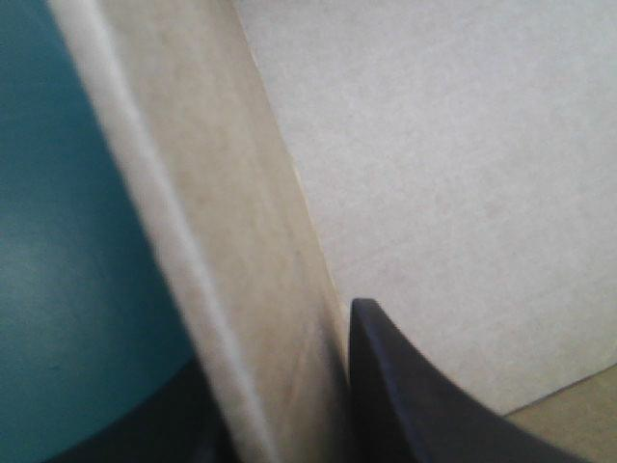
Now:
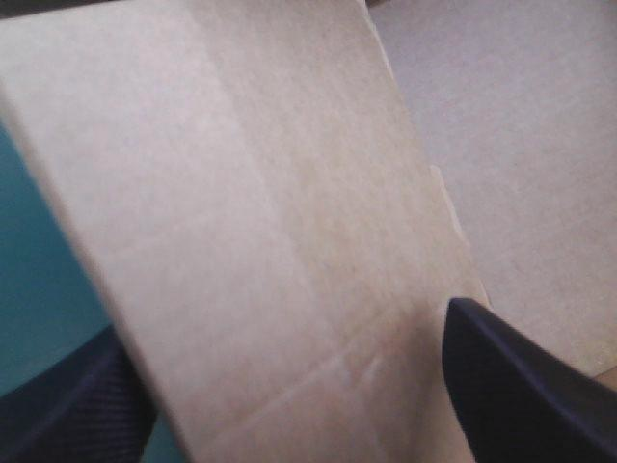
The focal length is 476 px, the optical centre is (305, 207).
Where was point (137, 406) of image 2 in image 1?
on the gripper
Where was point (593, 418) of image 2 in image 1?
on the gripper
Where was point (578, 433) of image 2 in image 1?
on the gripper
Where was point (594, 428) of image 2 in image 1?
on the gripper
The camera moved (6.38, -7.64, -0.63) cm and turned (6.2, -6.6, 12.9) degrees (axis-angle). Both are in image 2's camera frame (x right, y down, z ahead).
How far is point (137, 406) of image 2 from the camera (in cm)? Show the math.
Match in image 1: it moves with the camera, so can't triangulate
Depth ≈ 10.0 cm
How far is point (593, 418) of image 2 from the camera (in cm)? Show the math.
Match in image 1: it moves with the camera, so can't triangulate
Depth ≈ 6.8 cm
